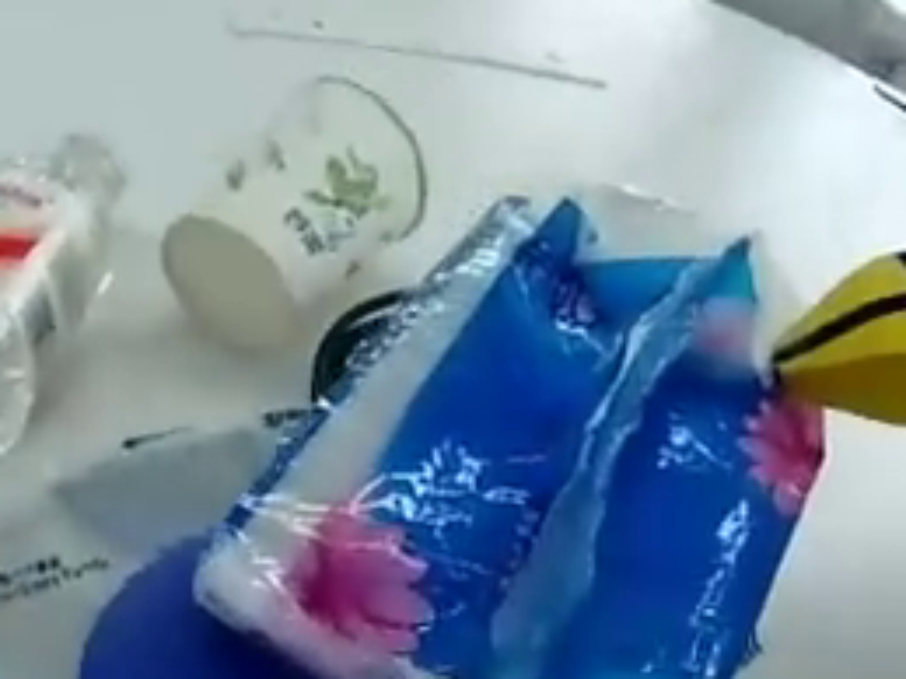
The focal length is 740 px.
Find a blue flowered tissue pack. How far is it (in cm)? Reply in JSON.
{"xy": [522, 533], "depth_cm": 14.1}
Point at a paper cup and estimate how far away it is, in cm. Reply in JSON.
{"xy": [327, 190], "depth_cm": 21.9}
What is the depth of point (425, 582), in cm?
13.1
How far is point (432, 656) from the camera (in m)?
0.123
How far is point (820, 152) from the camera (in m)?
0.675
